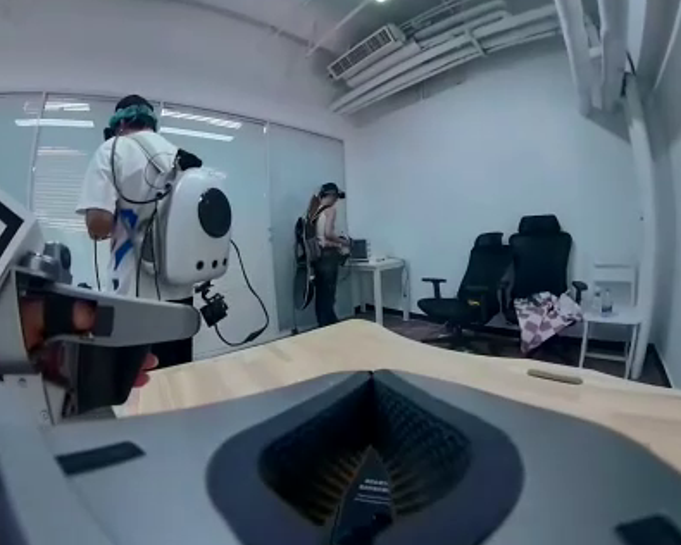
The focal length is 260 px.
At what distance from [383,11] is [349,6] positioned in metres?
0.381

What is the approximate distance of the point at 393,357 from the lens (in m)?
0.622

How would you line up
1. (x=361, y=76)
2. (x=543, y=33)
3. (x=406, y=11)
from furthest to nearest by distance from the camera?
(x=361, y=76)
(x=406, y=11)
(x=543, y=33)

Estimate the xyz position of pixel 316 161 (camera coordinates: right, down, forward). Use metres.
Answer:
(-0.325, -1.382, 3.094)

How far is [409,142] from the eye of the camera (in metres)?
2.718

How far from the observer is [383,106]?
2943 millimetres

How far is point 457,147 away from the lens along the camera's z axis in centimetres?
228.5

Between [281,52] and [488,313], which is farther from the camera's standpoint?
[281,52]

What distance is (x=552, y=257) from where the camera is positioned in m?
1.674

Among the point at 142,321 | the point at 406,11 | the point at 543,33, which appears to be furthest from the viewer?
the point at 406,11

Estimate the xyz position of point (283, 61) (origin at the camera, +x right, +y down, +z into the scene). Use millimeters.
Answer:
(-772, -2536, 2594)

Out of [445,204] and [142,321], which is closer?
[142,321]

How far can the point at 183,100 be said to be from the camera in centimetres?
209.9

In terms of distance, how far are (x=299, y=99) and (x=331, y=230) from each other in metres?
1.781

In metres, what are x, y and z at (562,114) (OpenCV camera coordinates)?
(1.849, -1.305, 1.480)

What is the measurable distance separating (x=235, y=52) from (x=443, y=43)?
2.227m

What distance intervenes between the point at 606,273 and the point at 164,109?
13.524ft

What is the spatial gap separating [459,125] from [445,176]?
56.7 centimetres

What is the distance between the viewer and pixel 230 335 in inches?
106.57

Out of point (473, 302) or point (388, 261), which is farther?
point (388, 261)

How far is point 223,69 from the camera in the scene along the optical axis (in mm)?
2241

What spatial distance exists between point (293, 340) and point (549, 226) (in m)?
2.102

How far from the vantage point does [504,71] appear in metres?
1.762
